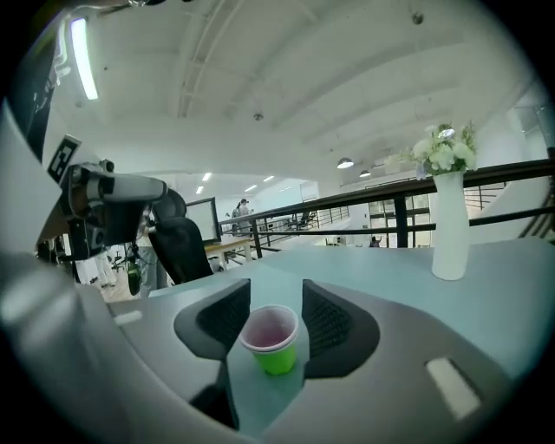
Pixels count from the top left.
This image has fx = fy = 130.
Please tell me the depth of the spot at pixel (281, 139) as seen from the camera. I need it in cm. Leave out the unit.
381
Depth to the spot at pixel (401, 246), please. I need it in cm. Leave out the unit.
55
dist the spot at pixel (362, 132) to the spot at pixel (281, 139) (cm)? Leave out the unit.
282
Estimate depth: the spot at pixel (198, 193). I need it in cm. Leave out the unit.
584
What's the distance to the spot at pixel (362, 132) from the camera position (cm)? Leave out the unit.
356
